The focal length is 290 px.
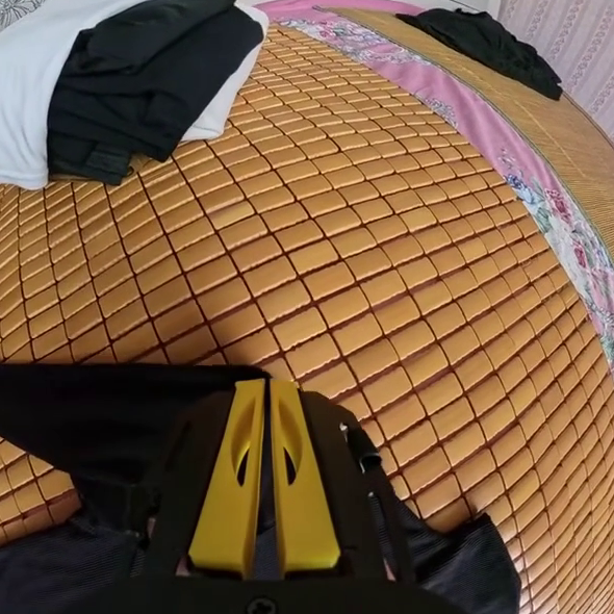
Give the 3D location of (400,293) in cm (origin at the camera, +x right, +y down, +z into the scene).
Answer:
(7.4, -1.2, 23.3)

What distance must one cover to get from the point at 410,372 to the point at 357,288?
74 mm

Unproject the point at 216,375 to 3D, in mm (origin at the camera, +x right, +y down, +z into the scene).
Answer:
(-61, 45, 186)

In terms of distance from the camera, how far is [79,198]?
0.247 metres

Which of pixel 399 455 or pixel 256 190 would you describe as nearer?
pixel 399 455

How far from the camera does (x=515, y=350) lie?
0.229 metres

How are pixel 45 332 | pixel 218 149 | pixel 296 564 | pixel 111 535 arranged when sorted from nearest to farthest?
pixel 296 564 < pixel 111 535 < pixel 45 332 < pixel 218 149

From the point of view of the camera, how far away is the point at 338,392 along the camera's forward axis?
196 millimetres

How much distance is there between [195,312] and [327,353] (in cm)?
10.1

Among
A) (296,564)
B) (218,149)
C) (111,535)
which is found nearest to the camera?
(296,564)

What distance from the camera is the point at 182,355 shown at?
19.3 cm

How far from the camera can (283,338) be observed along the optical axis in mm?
206

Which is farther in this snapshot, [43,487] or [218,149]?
[218,149]

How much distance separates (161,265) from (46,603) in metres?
0.323

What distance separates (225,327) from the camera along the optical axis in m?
0.205

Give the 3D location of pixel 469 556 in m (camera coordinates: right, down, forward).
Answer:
(0.133, 0.171, 0.146)

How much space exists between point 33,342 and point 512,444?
16.67 inches

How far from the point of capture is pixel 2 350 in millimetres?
174

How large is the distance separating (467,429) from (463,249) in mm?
161

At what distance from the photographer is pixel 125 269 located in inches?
8.49

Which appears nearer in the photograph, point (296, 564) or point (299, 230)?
point (296, 564)

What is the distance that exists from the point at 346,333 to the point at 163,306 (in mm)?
138

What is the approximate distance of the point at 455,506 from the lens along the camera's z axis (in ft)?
0.565
